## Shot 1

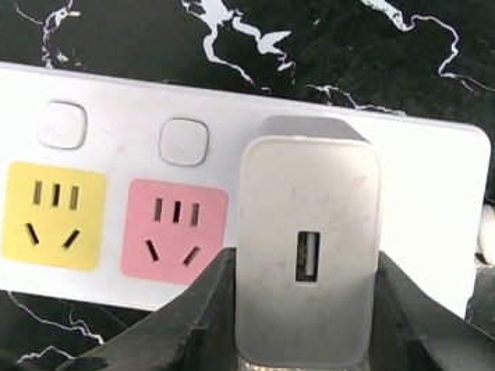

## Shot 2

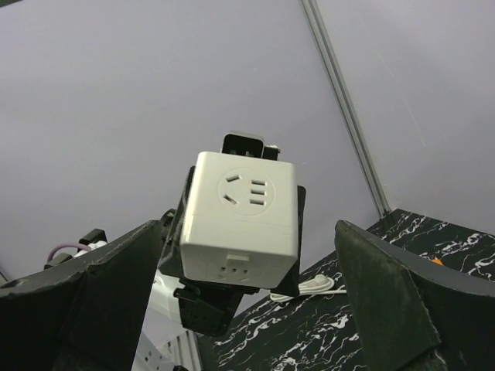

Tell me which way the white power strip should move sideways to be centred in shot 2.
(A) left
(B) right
(A)
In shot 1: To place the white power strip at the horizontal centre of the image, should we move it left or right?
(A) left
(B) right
(B)
